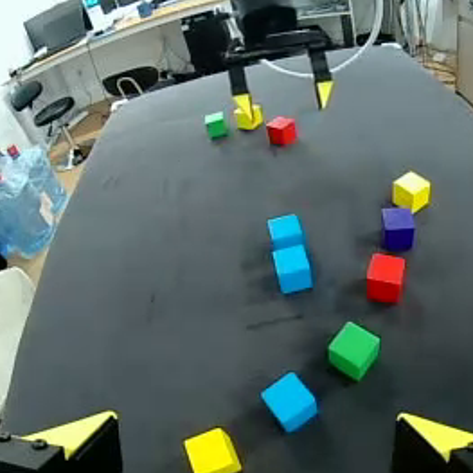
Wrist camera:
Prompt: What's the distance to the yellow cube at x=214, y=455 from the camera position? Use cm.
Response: The z-distance from the camera to the yellow cube at x=214, y=455 is 25.1 cm.

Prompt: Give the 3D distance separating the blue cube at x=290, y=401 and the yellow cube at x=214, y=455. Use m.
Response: A string stretched from the blue cube at x=290, y=401 to the yellow cube at x=214, y=455 would measure 0.068 m.

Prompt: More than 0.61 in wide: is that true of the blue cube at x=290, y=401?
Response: Yes

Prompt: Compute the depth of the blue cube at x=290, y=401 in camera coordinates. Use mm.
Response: Relative to the camera, the blue cube at x=290, y=401 sits at a depth of 266 mm.

